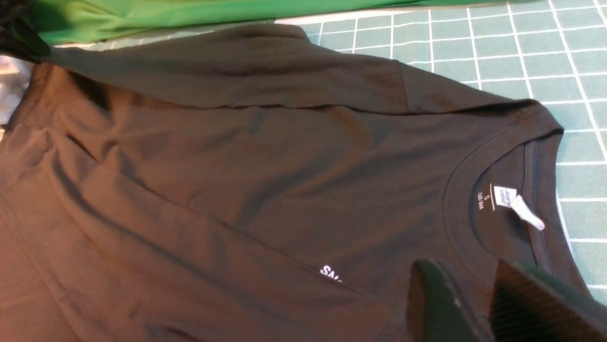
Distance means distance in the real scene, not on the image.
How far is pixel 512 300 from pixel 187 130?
47.3 cm

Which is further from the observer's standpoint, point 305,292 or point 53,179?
point 53,179

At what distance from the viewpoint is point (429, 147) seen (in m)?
0.436

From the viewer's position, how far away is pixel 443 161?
0.423 metres

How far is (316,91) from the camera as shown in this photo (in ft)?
1.683

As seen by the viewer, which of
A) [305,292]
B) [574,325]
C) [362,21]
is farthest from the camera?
[362,21]

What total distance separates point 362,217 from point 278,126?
0.527 ft

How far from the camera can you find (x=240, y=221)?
0.428 meters

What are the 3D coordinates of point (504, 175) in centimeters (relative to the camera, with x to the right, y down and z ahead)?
(17.8, -0.4, 39.9)

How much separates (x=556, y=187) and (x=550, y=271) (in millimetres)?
84

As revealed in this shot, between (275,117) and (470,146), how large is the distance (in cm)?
21.9

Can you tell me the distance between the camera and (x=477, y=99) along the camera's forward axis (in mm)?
450

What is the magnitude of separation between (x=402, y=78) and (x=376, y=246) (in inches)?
8.25

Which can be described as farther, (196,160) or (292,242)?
(196,160)

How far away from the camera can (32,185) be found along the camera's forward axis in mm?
514

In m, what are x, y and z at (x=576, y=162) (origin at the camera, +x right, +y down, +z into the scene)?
(0.242, -0.015, 0.396)

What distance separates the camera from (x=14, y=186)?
1.704 feet

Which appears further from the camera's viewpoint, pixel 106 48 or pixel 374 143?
pixel 106 48

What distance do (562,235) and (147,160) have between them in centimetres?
42.9

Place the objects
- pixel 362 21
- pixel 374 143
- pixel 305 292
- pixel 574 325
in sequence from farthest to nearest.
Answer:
pixel 362 21
pixel 374 143
pixel 305 292
pixel 574 325

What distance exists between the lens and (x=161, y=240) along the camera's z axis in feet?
1.409

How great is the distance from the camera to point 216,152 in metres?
0.491

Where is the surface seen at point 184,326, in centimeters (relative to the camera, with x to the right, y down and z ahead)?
(-10.8, 12.4, 36.5)
